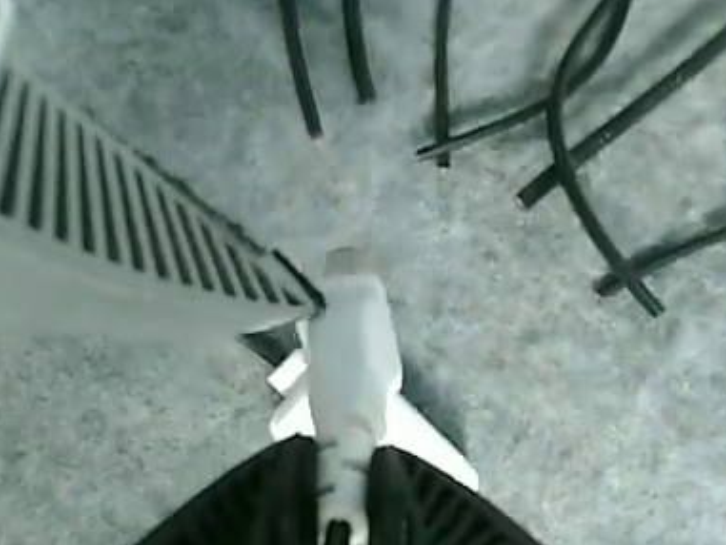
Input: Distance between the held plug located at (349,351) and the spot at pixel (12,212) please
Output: Close to 57 mm.
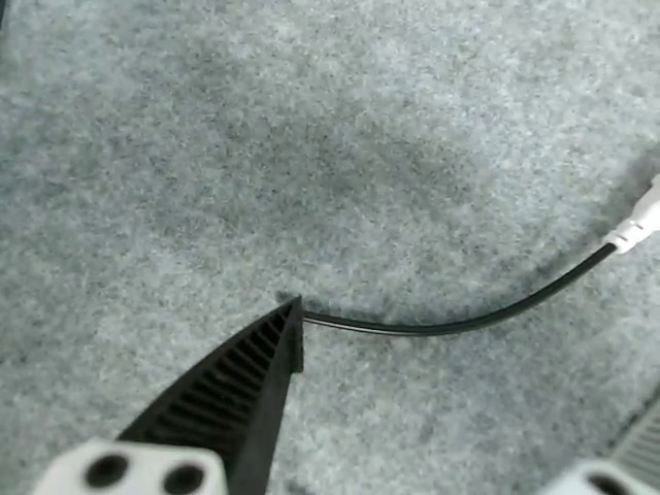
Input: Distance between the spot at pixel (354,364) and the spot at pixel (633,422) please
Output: Close to 106 mm.
